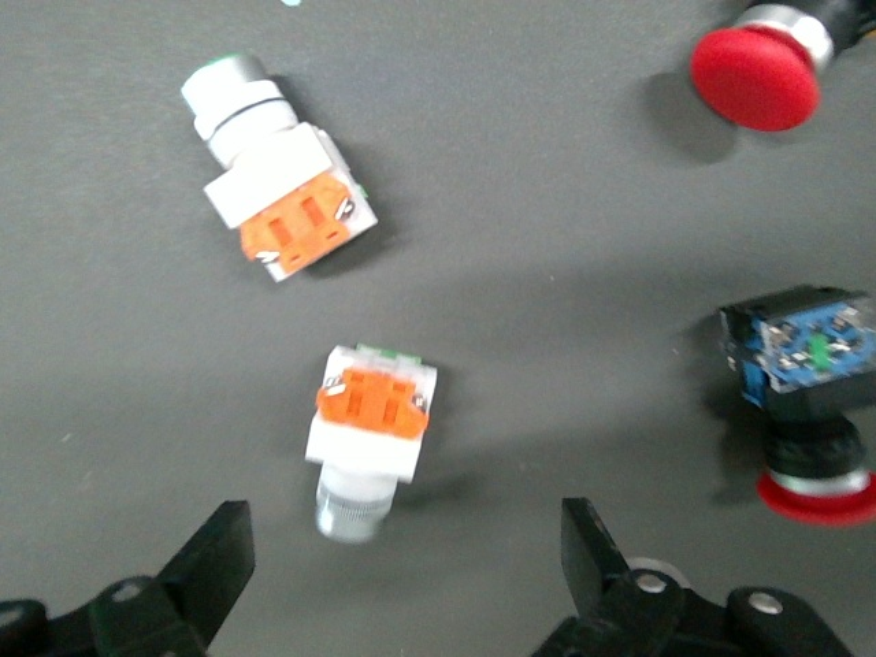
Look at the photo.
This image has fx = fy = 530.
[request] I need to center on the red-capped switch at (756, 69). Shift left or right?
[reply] For the red-capped switch at (756, 69), it's right.
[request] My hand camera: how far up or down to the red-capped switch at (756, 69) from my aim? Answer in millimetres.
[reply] Go 137 millimetres up.
